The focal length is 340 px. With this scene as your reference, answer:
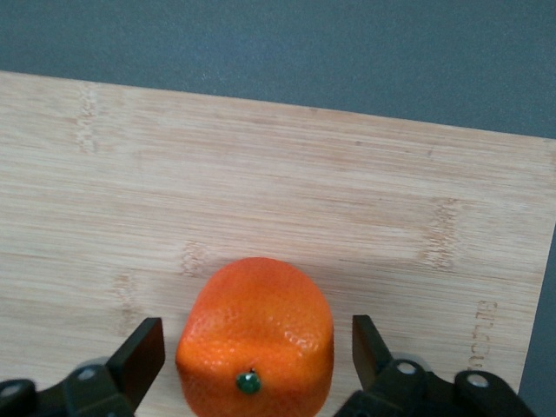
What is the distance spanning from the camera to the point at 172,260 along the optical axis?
0.569 ft

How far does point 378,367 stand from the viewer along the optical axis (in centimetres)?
11.4

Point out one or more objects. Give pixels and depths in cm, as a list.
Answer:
- cutting board [287,200]: 16.9 cm
- orange [257,335]: 12.2 cm

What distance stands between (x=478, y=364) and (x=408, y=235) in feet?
0.261

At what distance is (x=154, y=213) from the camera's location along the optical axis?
6.74 inches

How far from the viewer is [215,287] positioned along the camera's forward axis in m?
0.141

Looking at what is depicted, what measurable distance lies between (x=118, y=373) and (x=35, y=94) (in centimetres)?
14.3

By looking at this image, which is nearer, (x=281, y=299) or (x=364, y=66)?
(x=281, y=299)

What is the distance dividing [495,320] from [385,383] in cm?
11.0

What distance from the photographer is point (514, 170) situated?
0.543 ft

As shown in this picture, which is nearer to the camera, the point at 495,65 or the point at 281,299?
the point at 281,299

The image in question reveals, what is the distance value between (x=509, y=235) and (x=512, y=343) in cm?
5.8

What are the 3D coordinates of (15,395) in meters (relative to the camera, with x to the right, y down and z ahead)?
(-0.075, 0.052, 0.095)

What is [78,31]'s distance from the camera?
0.173 m

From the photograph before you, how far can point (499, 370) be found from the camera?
6.95 inches

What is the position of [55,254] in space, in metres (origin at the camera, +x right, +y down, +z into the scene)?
(-0.118, 0.022, 0.175)

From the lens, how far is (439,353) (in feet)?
0.576
